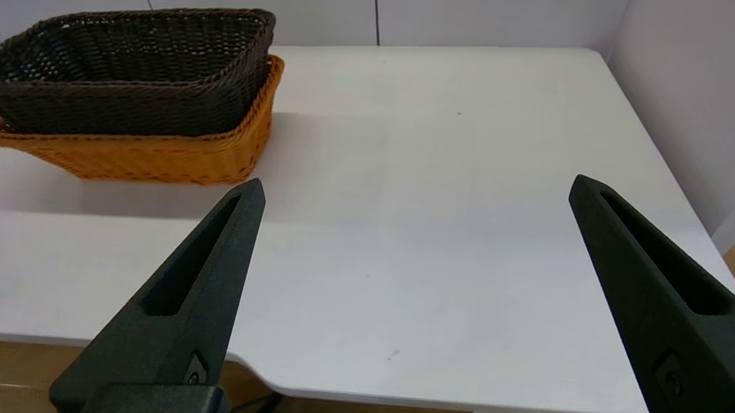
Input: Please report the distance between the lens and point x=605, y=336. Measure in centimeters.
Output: I'd estimate 30.6 centimeters.
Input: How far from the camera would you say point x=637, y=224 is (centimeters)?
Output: Roughly 9.7 centimeters from the viewpoint.
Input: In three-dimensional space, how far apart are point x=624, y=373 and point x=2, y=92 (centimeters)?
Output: roughly 59.2 centimeters
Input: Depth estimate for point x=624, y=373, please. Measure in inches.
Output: 11.2 inches, roughly.
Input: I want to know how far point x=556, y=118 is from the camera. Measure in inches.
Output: 20.3 inches or so.
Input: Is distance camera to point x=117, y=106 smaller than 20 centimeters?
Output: no
